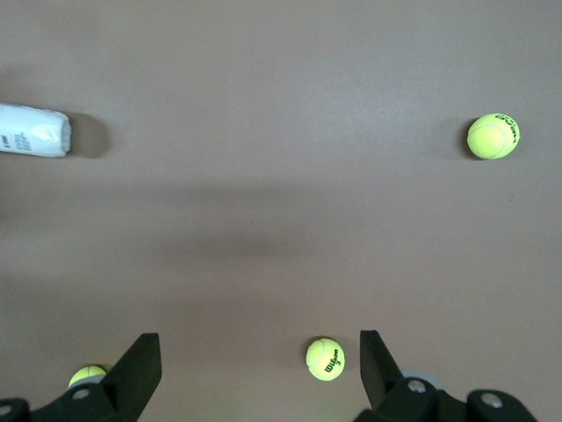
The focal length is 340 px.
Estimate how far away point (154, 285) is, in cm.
64.2
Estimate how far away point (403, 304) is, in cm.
60.7
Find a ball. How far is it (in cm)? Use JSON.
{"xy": [494, 134], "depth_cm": 48.3}
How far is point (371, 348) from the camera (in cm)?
13.0
